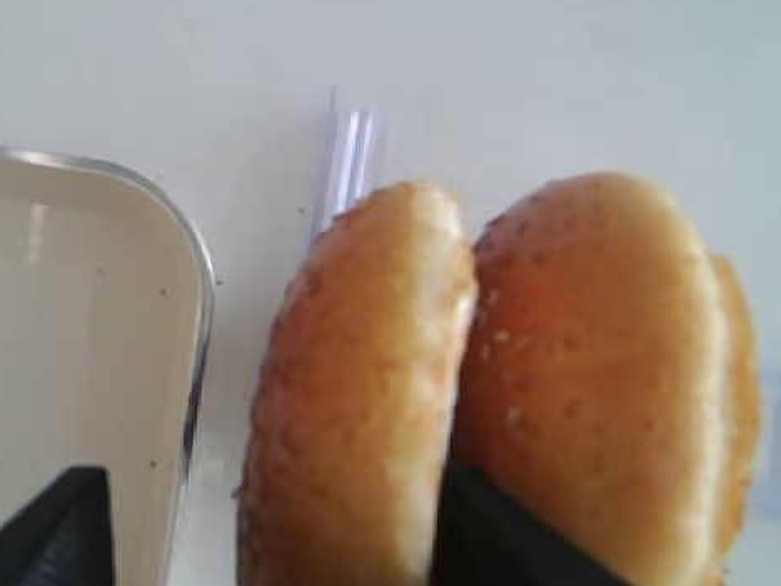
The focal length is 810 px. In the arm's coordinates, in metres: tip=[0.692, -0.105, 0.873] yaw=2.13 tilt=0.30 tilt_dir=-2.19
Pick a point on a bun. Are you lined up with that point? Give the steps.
Bun: pixel (354, 463)
Spot straight below the gripper: (272, 520)
Offset right in the image ≈ 0.012 m
Offset up in the image ≈ 0.016 m
Image right, in the arm's axes = (cos(yaw), sin(yaw)) = (cos(2.13), sin(2.13)) = (-0.531, 0.848)
Image up, in the arm's axes = (-sin(yaw), cos(yaw)) = (-0.848, -0.531)
Move = offset right · image right + offset up · image up = 0.012 · (-0.531, 0.848) + 0.016 · (-0.848, -0.531) = (-0.020, 0.002) m
New position = tip + move = (0.692, -0.105) + (-0.020, 0.002) = (0.672, -0.103) m
Distance to move = √((-0.020)² + 0.002²) = 0.02010 m
Lined up (within 0.02 m)? 0.02010 ≥ 0.02, so no
